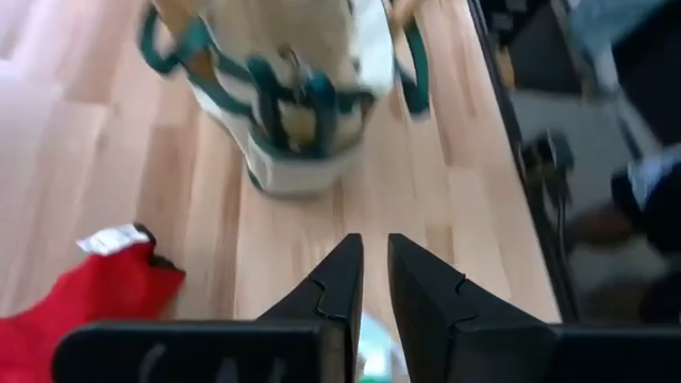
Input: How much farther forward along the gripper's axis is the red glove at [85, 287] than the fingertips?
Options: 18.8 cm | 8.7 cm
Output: 8.7 cm
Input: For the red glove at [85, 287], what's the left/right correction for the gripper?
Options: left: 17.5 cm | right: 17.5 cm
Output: left: 17.5 cm
